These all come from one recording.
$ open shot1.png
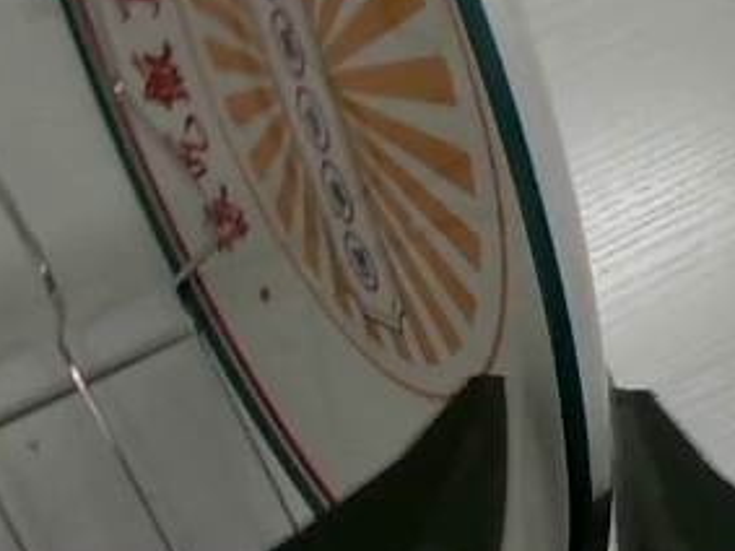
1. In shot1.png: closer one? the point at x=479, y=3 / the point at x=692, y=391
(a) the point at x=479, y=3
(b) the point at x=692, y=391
a
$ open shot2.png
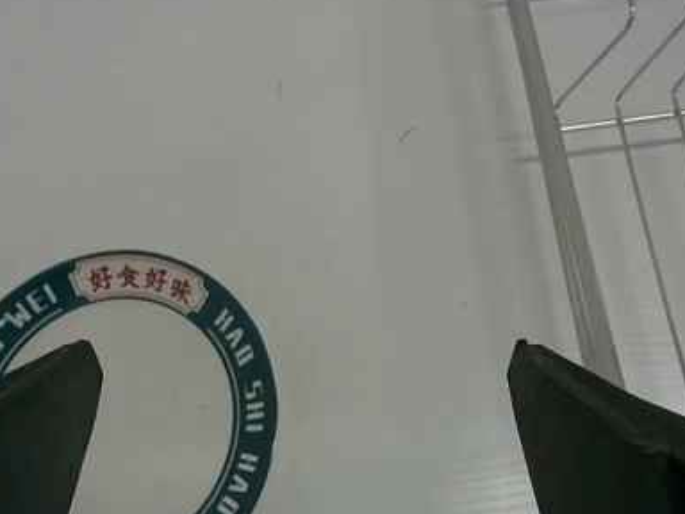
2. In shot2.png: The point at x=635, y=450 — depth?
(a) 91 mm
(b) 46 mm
a
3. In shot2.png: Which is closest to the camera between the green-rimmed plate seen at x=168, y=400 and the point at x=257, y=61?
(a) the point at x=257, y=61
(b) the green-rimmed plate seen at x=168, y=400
b
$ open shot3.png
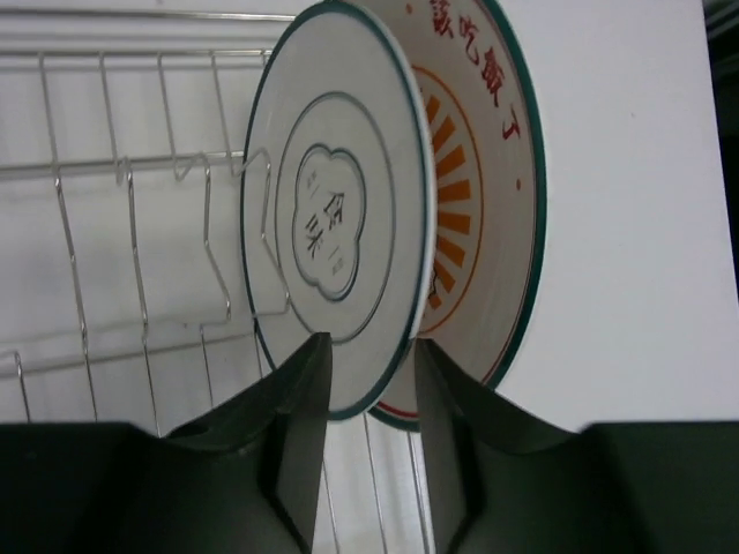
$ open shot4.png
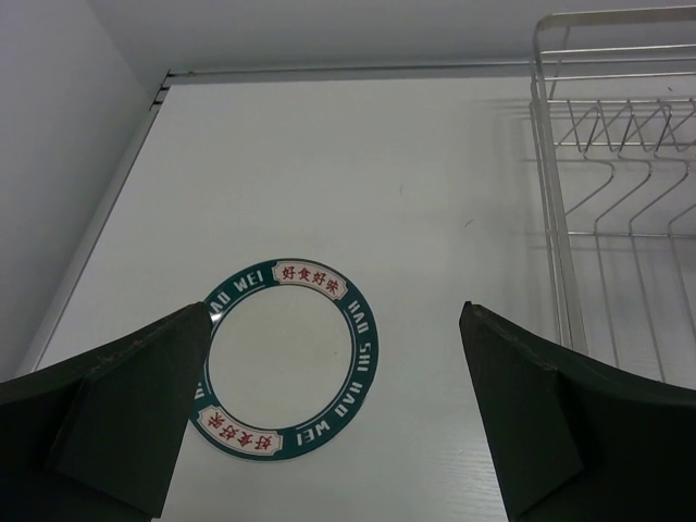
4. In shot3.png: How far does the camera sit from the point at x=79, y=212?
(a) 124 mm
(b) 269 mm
b
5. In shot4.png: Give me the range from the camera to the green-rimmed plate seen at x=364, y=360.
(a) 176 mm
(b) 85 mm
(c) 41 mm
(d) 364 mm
d
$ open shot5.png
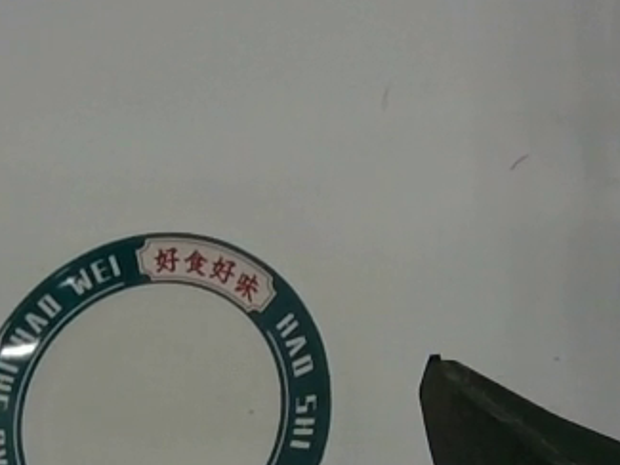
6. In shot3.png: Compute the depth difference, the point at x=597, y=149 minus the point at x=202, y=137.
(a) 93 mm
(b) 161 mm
a
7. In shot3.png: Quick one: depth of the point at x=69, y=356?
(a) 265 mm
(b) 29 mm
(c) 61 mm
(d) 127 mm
a
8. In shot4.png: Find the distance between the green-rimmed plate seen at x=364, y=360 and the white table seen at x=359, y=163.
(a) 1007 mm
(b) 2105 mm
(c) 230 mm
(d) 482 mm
c
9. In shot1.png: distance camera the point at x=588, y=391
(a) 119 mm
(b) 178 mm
a
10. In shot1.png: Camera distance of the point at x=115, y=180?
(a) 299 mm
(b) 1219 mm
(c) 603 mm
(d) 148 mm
a
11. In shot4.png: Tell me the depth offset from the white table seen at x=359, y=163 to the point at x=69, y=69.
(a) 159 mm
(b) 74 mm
b
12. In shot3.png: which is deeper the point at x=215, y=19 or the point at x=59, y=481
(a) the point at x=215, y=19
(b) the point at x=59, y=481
a
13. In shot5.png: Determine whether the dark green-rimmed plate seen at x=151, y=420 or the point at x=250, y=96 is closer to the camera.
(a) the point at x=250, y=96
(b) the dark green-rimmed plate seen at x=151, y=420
b
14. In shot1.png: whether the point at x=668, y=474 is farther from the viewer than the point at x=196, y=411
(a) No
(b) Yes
a
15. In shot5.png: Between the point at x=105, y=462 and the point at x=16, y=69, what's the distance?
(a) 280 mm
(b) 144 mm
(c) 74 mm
a
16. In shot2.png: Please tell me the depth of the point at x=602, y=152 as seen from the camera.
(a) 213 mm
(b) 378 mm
b
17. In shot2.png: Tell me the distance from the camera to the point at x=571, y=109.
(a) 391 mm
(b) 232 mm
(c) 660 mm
a
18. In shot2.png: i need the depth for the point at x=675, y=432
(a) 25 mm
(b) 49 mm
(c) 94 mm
c
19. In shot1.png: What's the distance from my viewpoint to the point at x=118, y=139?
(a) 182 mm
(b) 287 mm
b
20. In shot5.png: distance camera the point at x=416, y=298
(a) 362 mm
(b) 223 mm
a
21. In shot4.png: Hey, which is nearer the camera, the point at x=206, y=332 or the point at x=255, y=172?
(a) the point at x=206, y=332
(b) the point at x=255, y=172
a
